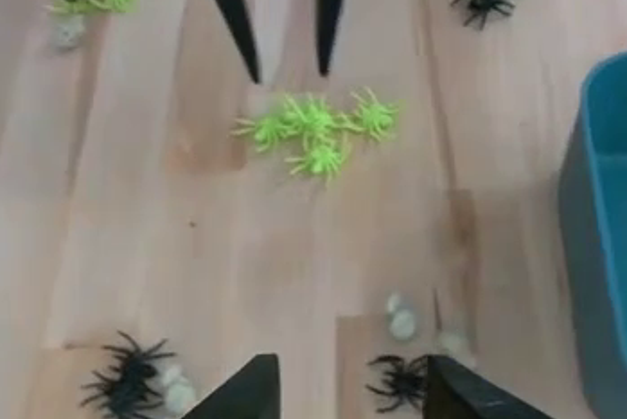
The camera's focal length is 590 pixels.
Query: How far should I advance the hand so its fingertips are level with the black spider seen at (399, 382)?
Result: It's 0.117 metres.
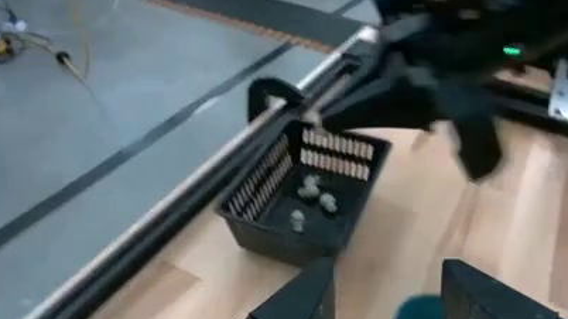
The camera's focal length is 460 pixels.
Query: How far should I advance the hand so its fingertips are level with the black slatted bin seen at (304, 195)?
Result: It's 0.327 metres.
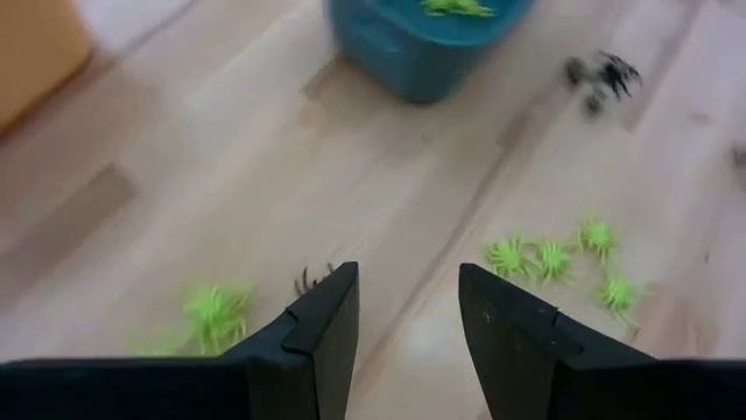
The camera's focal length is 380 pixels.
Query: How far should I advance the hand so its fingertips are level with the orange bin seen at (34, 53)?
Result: It's 0.094 metres.
